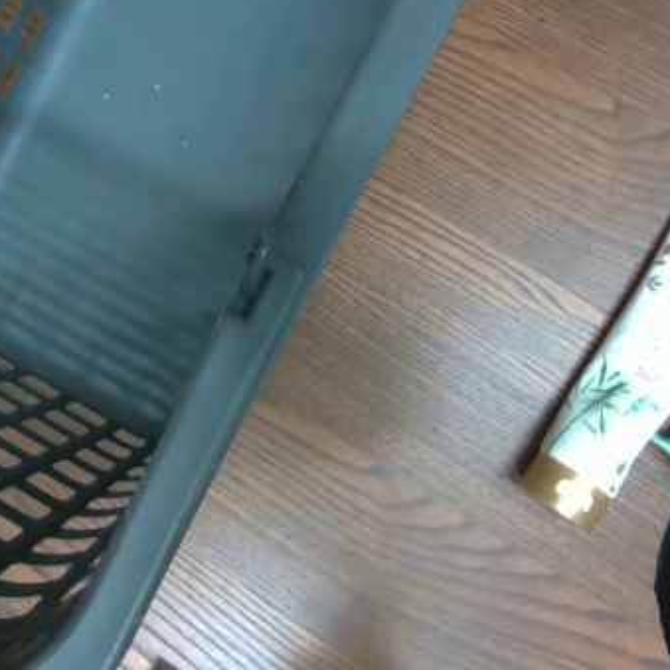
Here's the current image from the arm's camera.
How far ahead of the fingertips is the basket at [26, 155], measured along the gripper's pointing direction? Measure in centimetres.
39.6 centimetres
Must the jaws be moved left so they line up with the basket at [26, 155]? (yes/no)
yes
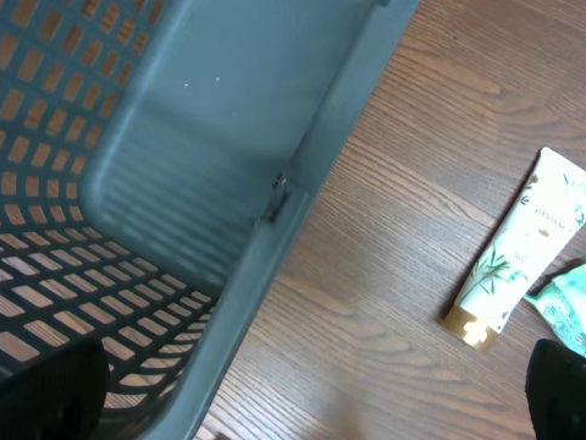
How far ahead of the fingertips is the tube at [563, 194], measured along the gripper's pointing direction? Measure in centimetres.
29.2 centimetres
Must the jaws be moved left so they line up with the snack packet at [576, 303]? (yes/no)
no
